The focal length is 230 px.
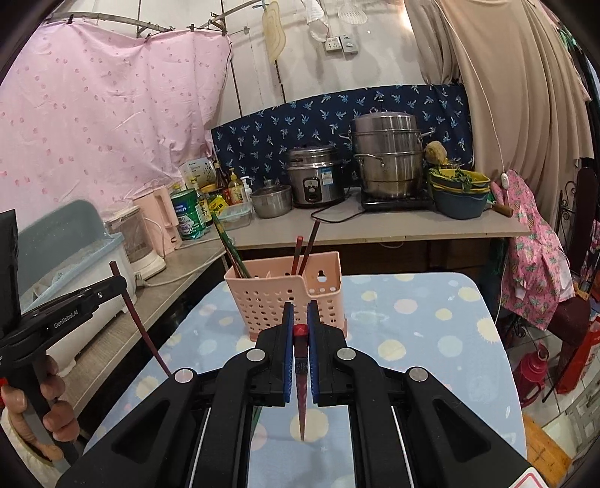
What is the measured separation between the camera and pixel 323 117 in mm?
1044

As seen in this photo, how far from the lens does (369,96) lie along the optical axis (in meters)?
0.932

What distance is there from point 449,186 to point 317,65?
991 millimetres

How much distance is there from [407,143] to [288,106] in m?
0.684

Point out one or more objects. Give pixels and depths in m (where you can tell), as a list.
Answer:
- light blue spotted cloth (431, 338): 0.337 m
- bright red chopstick (300, 393)
- rice cooker (317, 180): 0.939 m

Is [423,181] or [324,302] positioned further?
[423,181]

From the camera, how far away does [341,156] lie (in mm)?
1144

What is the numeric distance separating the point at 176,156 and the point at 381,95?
1099mm

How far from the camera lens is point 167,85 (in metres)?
0.802

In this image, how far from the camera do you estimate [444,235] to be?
60.9cm

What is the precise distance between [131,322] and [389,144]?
94.1 centimetres

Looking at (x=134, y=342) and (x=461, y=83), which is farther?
(x=461, y=83)

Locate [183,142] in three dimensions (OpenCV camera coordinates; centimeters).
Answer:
(-62.9, -58.3, 102.8)

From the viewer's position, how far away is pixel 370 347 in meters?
0.358

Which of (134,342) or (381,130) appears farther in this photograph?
(381,130)

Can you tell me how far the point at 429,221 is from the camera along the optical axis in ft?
2.298

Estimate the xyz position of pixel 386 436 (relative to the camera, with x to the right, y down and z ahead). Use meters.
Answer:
(0.021, 0.045, 0.041)

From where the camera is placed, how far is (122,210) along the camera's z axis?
22.50 inches
